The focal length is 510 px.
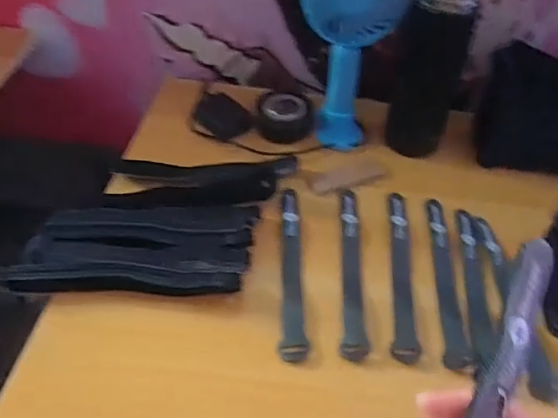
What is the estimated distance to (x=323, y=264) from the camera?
0.505 m

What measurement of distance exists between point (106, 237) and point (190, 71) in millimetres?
365

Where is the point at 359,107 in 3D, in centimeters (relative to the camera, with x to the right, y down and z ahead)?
(10.5, -13.2, 66.2)

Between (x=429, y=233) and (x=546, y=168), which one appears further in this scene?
(x=546, y=168)

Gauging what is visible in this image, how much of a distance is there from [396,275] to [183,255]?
205 millimetres

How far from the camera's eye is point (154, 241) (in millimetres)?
494

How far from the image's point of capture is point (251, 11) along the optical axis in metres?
0.708

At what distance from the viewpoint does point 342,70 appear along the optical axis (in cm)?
61.4

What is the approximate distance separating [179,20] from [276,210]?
1.152ft

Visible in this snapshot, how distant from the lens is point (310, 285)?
0.486m

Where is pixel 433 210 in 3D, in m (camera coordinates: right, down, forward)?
(0.174, 0.001, 0.566)

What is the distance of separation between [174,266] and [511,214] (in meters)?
0.362

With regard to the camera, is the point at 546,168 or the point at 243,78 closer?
the point at 546,168

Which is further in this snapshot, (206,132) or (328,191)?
(206,132)

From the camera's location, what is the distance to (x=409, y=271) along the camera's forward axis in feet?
1.638

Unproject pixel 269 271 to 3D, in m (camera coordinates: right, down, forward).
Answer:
(-0.009, 0.061, 0.500)

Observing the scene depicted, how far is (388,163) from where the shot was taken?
24.73 inches

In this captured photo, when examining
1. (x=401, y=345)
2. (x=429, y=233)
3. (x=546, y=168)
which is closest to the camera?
(x=401, y=345)

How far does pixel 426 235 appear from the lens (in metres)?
0.533

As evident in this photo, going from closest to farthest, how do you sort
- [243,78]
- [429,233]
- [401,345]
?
[401,345], [429,233], [243,78]

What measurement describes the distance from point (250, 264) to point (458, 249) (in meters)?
0.215

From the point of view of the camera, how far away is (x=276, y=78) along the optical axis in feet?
2.474

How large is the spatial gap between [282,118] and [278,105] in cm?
4.2
